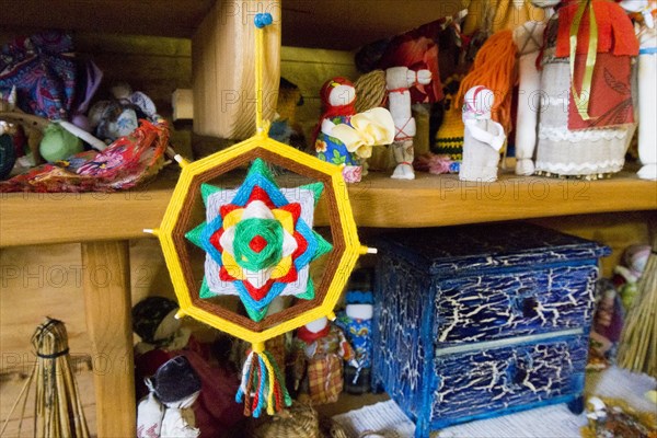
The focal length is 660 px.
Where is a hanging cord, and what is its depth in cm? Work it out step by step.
Position in the image: (260, 68)
Opposite edges: (258, 135), (262, 13)
Span in the image = sqrt((262 - 258)^2 + (135 - 13)^2) = 122 px
True span ≈ 8.4 cm
Depth = focal length * true span / span in the image = 660 * 8.4 / 122 = 45.4 cm
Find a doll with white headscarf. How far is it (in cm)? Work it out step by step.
Position in the image: (480, 137)
Opposite edges: (480, 85), (481, 181)
Span in the image = sqrt((481 - 480)^2 + (181 - 85)^2) = 96 px
True span ≈ 8.2 cm
Depth = focal length * true span / span in the image = 660 * 8.2 / 96 = 56.4 cm
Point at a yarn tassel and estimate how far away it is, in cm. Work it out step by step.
Position in the image: (262, 384)
Opposite edges: (256, 344), (268, 414)
Span in the image = sqrt((268 - 256)^2 + (414 - 344)^2) = 71 px
True span ≈ 5.5 cm
Depth = focal length * true span / span in the image = 660 * 5.5 / 71 = 51.1 cm
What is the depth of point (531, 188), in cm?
56.2
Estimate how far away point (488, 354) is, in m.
0.63
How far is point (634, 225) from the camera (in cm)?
92.1
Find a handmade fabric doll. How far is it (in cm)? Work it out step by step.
Position in the image: (527, 93)
Opposite edges: (523, 174), (530, 21)
Span in the image = sqrt((530 - 523)^2 + (174 - 21)^2) = 153 px
True span ≈ 14.6 cm
Depth = focal length * true span / span in the image = 660 * 14.6 / 153 = 63.0 cm
